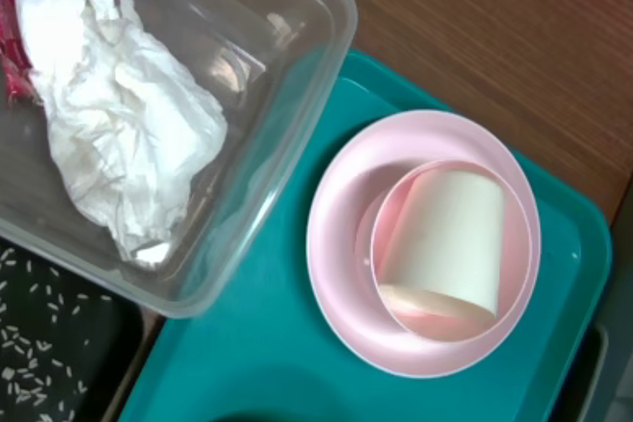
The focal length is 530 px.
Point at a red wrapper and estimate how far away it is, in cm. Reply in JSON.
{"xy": [2, 43], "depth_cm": 27.7}
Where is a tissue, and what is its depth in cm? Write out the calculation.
Pixel: (135, 121)
Edge pixels: (51, 154), (169, 54)
Size in the image = sqrt((169 - 51)^2 + (154 - 54)^2) = 155 px
True size: about 8.6 cm
Distance = focal length * true size / size in the image = 530 * 8.6 / 155 = 29.4 cm
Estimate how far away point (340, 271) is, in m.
0.362
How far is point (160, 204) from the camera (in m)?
0.314
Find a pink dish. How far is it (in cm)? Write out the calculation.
Pixel: (419, 137)
Edge pixels: (424, 111), (424, 377)
Size in the image = 377 - 111 = 266 px
True size: about 18.8 cm
Distance = focal length * true size / size in the image = 530 * 18.8 / 266 = 37.5 cm
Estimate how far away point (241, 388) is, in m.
0.360
